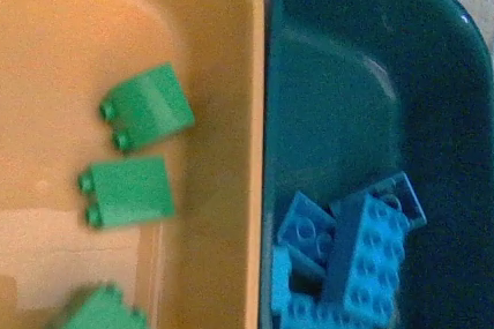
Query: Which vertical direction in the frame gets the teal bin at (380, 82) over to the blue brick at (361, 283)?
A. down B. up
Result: A. down
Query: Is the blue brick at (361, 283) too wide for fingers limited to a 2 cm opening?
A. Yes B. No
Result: A. Yes
